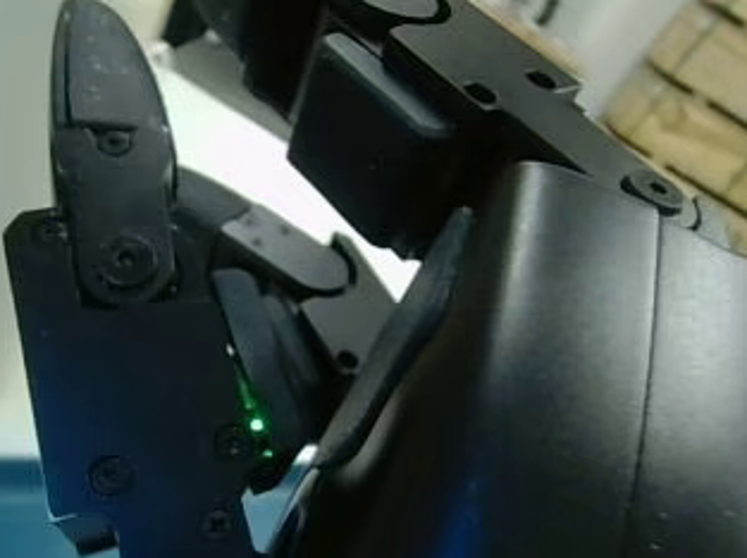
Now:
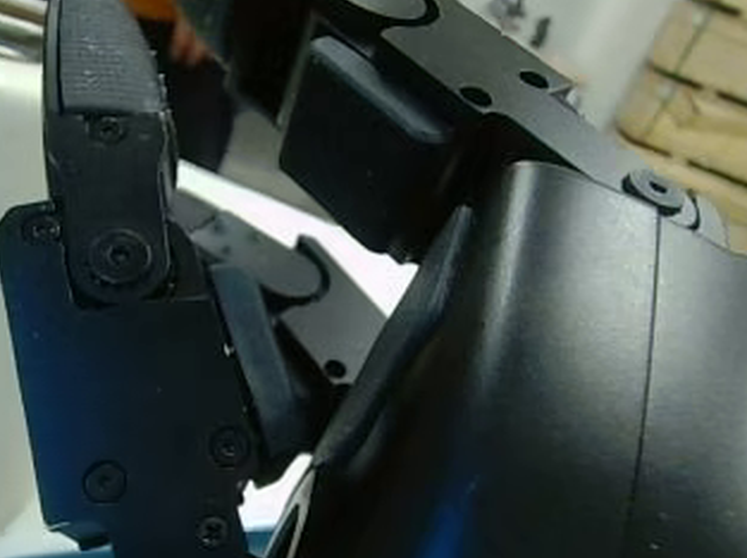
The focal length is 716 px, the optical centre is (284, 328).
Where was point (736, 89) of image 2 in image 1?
[725, 100]
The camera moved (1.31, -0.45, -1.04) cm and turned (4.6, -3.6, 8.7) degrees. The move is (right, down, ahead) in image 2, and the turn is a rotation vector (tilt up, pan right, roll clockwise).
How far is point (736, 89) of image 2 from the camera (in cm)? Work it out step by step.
In image 1: (725, 100)
Lens distortion: small
Without the rotation = (725, 100) rotated by (-4.6, 3.6, -8.7) degrees = (740, 86)
Disparity in x = 740 - 736 = 4 px, too small to triangulate
Depth ~ 288.1 cm
